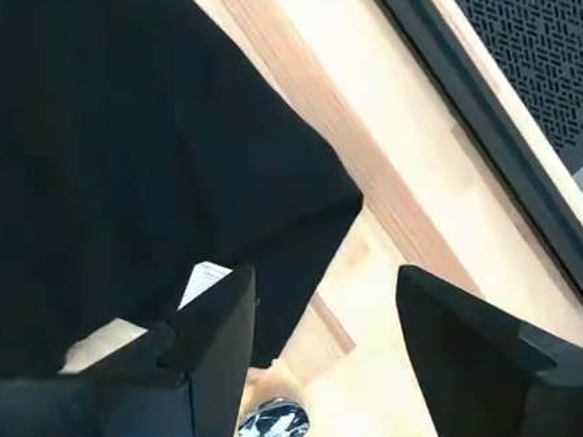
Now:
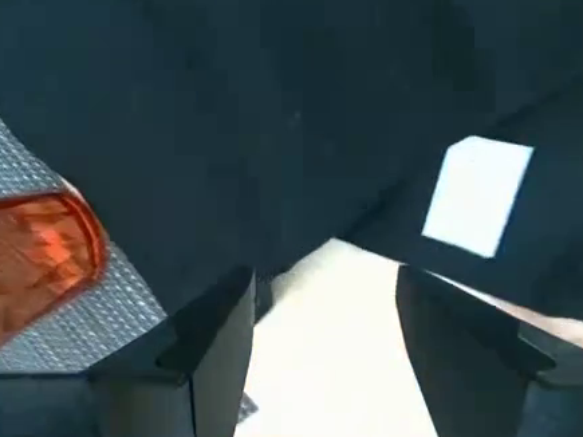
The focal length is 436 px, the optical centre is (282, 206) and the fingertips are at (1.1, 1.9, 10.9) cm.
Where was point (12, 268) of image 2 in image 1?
out of view
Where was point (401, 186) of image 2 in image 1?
[166, 287]
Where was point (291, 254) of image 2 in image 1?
[92, 324]
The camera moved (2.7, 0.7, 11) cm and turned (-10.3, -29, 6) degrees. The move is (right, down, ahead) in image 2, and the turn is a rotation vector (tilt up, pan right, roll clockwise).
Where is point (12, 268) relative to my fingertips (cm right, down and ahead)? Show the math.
Match in image 1: out of view, so can't triangulate
Depth ≈ 19.1 cm
Right of the camera ≈ -12.0 cm
Down from the camera ≈ 2.8 cm
From the fingertips = (right, down, depth) − fingertips = (-12.0, 2.8, 19.1) − (1.1, 1.9, 10.9) = (-13.1, 0.9, 8.2) cm
Between the fingers? no
